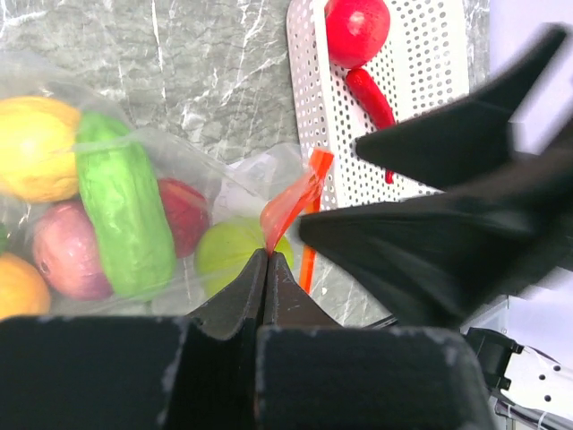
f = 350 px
**Need depth of the point at 153,241 from the camera. I need it in millimeters. Roughly is fine.**
Around 220 mm.

**What's the distance from my viewpoint to the point at 435,54 (millimeters)? Roughly is fine.**
Around 459 mm.

**Assess if the point at 346,184 is at a larger distance from the camera than the point at 106,214.**
Yes.

**Give me the range from the camera to the point at 345,243. I need it in millimeters. Roughly is fine.**
Around 151 mm.

**What's the z-distance of the point at 102,386 from the camera (millimeters)? Roughly is fine.**
Around 29 mm.

**Any idea how far the point at 197,354 is from the point at 153,241 (millimeters)? Roughly is fine.**
Around 193 mm.

**Please report the distance between the lens and the point at 197,354. I need it in millimeters. Roughly is fine.**
Around 41 mm.

**Checking: how far is the point at 346,184 from the point at 106,214 (millimeters)? Roughly is fine.**
Around 306 mm.

